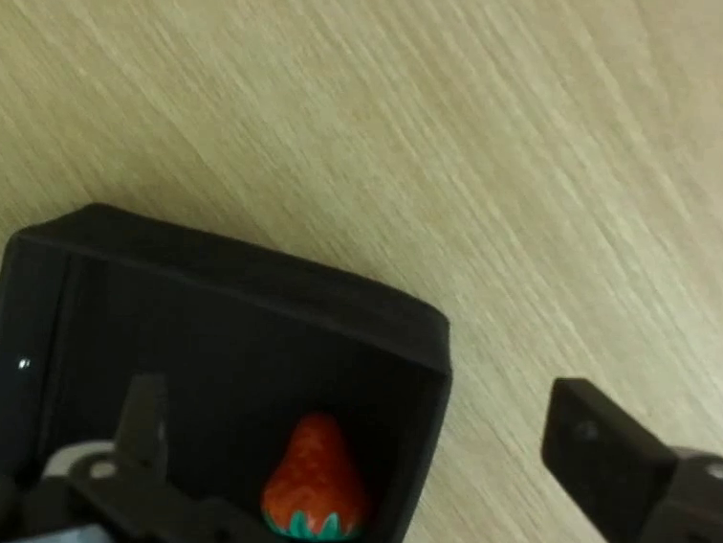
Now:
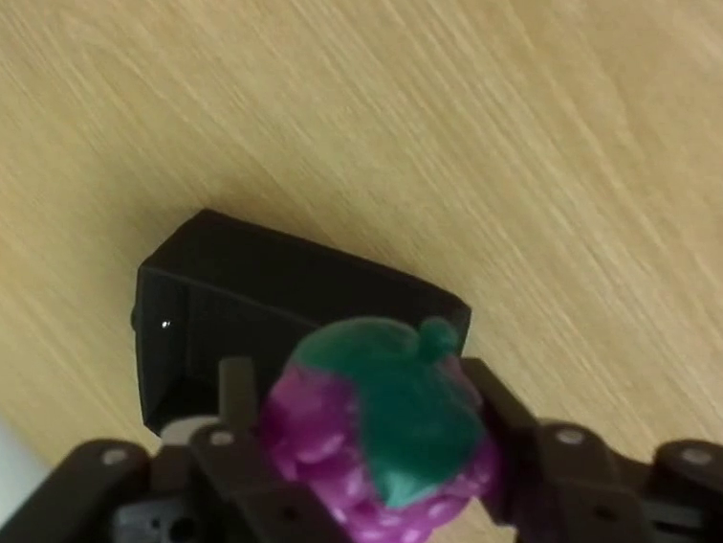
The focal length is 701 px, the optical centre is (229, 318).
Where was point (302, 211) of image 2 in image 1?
[233, 196]
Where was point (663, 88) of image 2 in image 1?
[691, 13]
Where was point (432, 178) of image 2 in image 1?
[411, 141]
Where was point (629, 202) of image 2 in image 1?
[650, 159]
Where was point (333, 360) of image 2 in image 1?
moved
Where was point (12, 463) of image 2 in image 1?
out of view
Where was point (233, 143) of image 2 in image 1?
[146, 104]
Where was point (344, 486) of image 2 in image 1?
moved
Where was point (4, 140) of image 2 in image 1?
out of view
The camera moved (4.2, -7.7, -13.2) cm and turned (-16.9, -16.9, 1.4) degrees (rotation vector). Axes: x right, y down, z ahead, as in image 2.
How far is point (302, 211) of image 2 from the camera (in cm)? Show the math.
In image 1: (233, 196)
Lens distortion: small
Corrected for the turn = (233, 196) rotated by (16.9, 16.9, -1.4) degrees = (454, -53)
Disparity in y = -53 - 211 = -264 px
Pixels from centre = -53 - 318 = -371 px
Depth = (focal length · move down - pixels from centre · move ahead) / disparity = (701 · (-7.7) - (-371) · (-13.2)) / (-264) = (-5397.7 - 4897.2) / (-264) = -10294.9 / (-264) = 39.0 cm
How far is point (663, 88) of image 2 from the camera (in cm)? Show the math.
In image 1: (691, 13)
Lens distortion: small
Corrected for the turn = (691, 13) rotated by (16.9, 16.9, -1.4) degrees = (1262, -492)
Disparity in x = 1262 - 663 = 599 px
Pixels from centre = 1262 - 229 = 1033 px
Depth = (focal length · move right - pixels from centre · move ahead) / disparity = (701 · 4.2 - 1033 · (-13.2)) / 599 = (2944.2 - (-13635.6)) / 599 = 16579.8 / 599 = 27.7 cm
